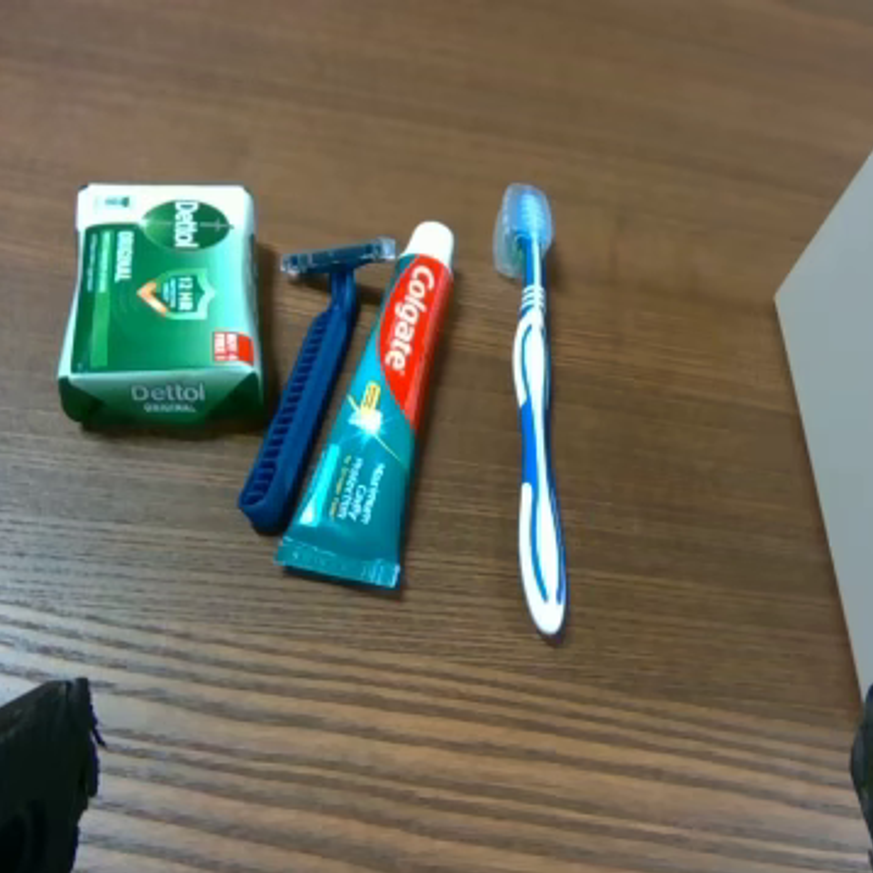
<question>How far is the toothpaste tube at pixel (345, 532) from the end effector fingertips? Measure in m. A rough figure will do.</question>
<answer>0.14 meters</answer>
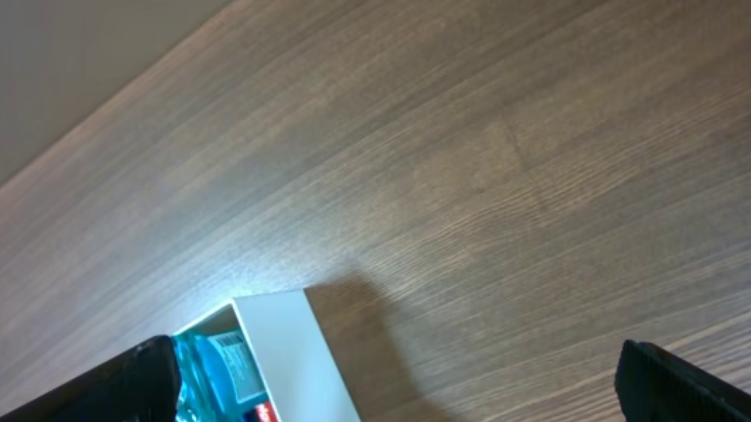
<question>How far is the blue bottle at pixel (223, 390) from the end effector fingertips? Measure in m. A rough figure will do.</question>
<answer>0.30 meters</answer>
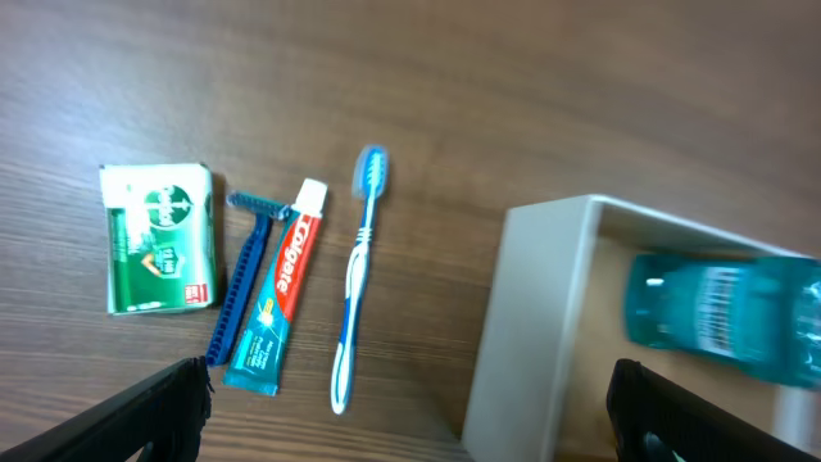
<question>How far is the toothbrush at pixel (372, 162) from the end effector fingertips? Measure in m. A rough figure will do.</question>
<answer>0.21 meters</answer>
